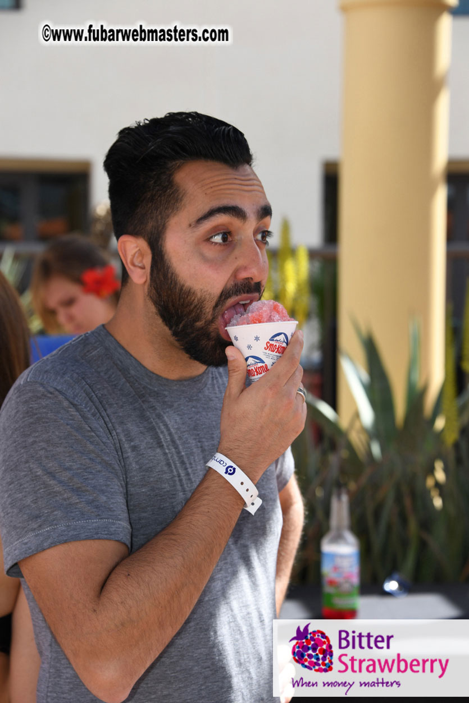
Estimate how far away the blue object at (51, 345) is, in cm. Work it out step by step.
Endpoints: (31, 362), (74, 336)
Actual size ≈ 20.0 cm
Size in pixels = √((74 - 31)² + (362 - 336)²) = 50 px
Focal length ≈ 800 px
Distance = focal length · actual size / size in pixels = 800 · 20.0 / 50 = 320.0 cm
